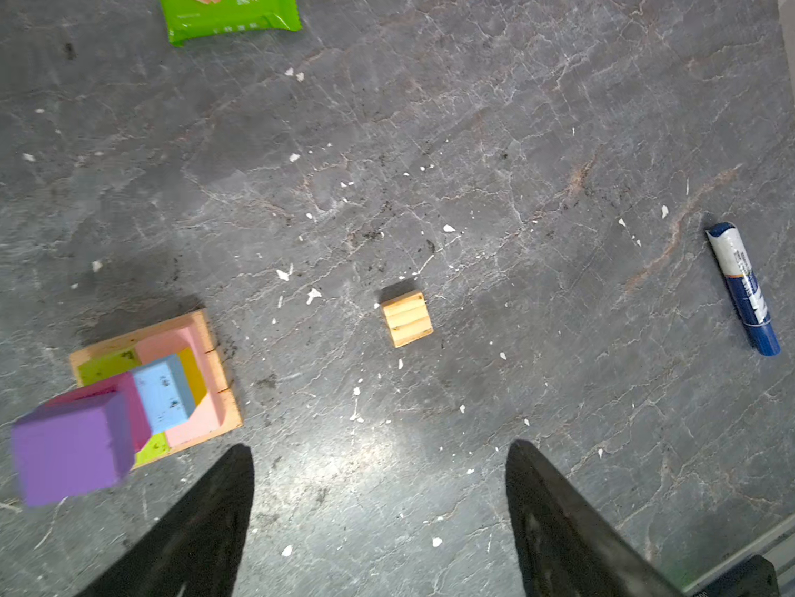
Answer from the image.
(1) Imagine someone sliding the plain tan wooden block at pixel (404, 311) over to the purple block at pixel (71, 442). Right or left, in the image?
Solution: Left
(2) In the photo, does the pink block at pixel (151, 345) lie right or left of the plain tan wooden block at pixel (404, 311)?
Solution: Left
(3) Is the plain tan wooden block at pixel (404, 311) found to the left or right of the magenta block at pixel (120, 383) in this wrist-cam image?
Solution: Right
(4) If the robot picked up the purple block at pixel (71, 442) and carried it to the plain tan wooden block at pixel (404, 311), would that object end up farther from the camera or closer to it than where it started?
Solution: Farther
